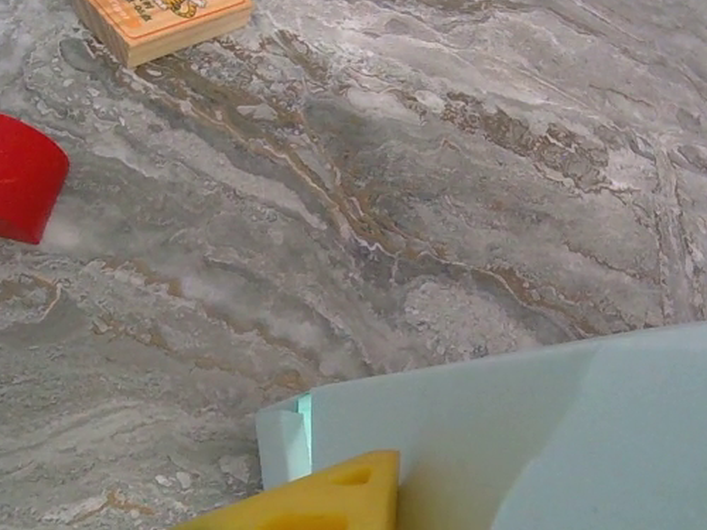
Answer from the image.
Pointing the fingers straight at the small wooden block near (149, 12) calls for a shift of 11 centimeters to the left and 7 centimeters up.
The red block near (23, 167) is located 16 centimeters from the end effector's fingertips.
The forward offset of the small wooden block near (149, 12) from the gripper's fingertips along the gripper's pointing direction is 16 centimeters.
